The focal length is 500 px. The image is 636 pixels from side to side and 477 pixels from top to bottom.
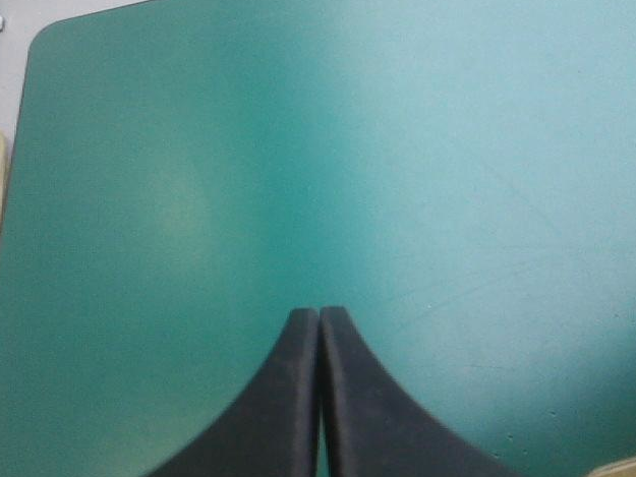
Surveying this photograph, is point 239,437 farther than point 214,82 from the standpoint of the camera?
No

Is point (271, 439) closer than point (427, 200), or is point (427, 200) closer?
point (271, 439)

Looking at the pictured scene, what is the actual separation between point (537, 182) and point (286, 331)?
302 millimetres

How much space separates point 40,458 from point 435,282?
285 millimetres

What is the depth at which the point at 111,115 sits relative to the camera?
0.43 metres

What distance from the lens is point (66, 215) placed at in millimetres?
404

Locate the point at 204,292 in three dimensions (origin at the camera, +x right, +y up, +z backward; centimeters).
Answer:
(-8.2, -3.9, -36.3)

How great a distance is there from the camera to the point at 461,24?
0.41 metres

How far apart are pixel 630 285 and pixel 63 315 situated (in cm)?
38.6

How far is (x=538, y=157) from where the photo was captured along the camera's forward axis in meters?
0.36

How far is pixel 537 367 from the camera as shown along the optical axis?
12.35 inches

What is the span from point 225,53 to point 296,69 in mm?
69

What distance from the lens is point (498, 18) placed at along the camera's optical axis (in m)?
0.41

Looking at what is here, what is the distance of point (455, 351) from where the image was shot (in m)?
0.32

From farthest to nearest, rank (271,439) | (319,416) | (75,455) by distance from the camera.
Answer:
(75,455), (319,416), (271,439)

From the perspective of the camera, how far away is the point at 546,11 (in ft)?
1.32

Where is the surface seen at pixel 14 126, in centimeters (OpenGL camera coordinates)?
(-27.0, 10.0, -44.5)

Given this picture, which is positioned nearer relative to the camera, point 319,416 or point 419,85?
point 319,416

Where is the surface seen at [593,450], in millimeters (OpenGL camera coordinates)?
(156, -119, -295)

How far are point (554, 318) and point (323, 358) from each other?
0.27 m

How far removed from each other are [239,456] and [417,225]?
30.4cm

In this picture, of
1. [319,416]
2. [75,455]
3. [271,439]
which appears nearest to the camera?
[271,439]

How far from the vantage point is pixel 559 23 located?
39.5 cm
